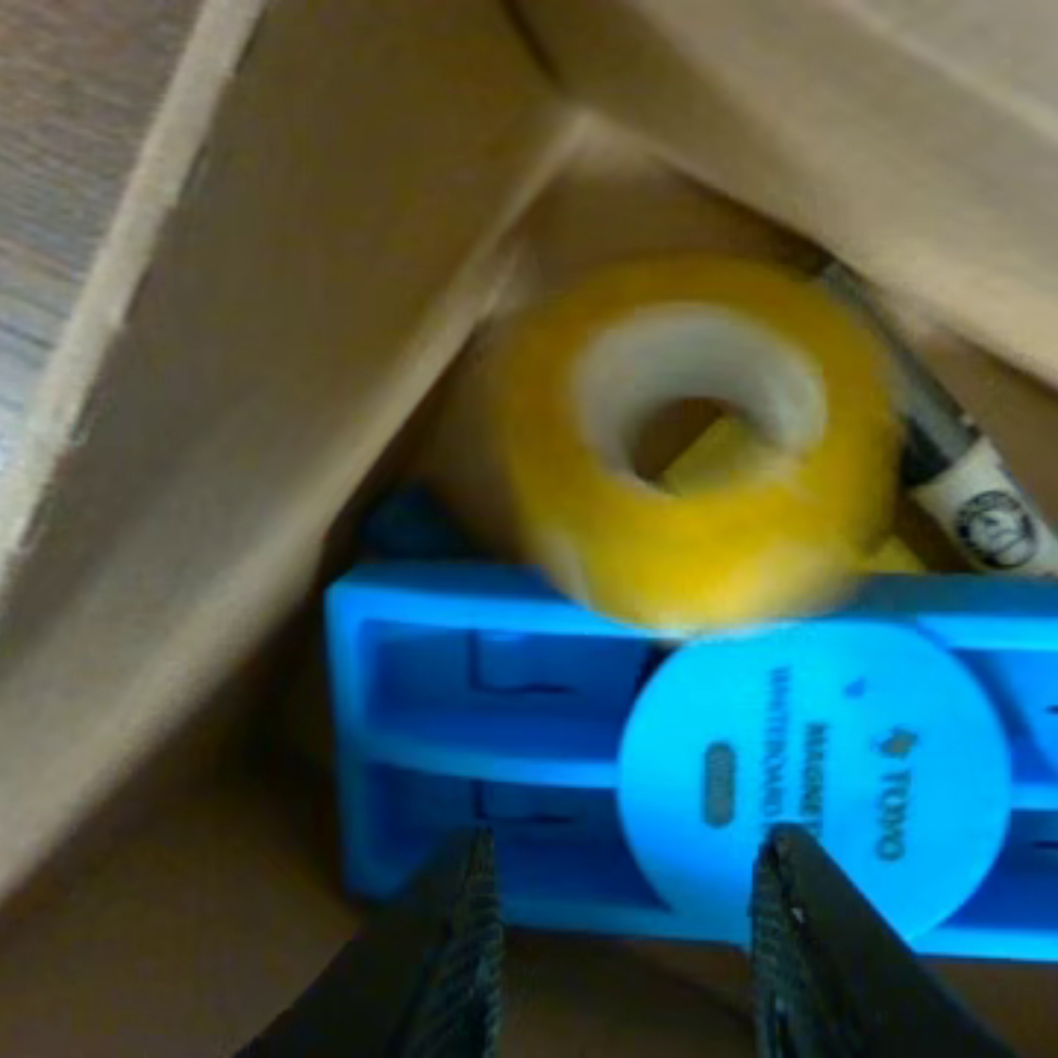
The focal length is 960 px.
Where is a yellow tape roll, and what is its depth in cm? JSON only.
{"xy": [683, 327], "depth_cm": 13.3}
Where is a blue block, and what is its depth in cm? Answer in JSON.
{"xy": [1009, 733], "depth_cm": 13.6}
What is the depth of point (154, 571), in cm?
10.2
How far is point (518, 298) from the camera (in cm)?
16.6
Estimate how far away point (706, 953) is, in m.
0.183
